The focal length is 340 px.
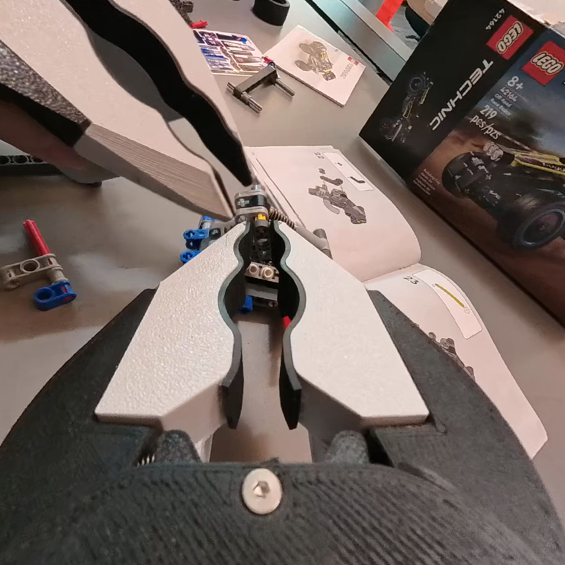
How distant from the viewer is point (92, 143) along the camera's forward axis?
3.80 inches

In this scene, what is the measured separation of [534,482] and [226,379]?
0.179ft

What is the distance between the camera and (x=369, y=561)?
1.85 inches

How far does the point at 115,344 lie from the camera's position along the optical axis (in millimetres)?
77

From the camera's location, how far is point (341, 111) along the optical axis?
35.7 centimetres

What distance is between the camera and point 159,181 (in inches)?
4.52

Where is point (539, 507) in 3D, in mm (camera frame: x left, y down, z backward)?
(-39, 34, -58)

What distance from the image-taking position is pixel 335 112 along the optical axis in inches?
13.80

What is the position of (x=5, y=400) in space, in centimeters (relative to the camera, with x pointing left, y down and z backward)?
(10.6, 4.4, -12.7)

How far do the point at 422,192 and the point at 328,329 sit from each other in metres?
0.280

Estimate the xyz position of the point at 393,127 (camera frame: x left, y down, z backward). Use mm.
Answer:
(-101, -145, -309)

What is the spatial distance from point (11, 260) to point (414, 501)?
0.180m

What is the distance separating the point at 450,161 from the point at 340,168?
0.304ft

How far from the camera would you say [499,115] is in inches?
10.03

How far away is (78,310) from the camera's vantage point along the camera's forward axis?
0.153m

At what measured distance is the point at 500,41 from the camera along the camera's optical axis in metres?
0.234
